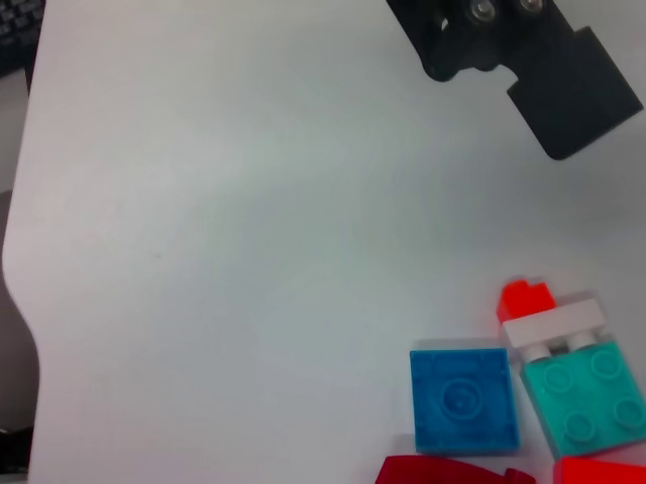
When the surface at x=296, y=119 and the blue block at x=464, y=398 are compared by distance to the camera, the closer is the blue block at x=464, y=398.
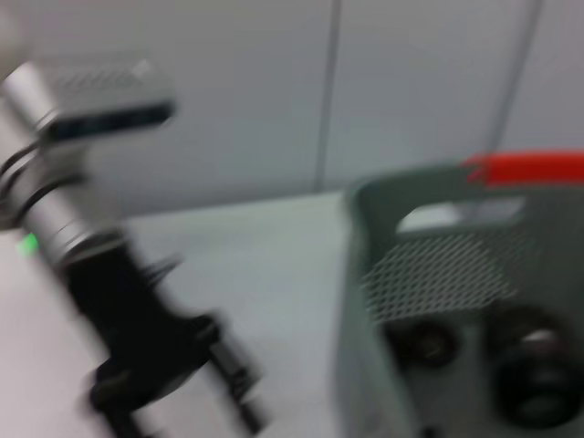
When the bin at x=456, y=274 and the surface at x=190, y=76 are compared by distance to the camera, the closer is the bin at x=456, y=274.
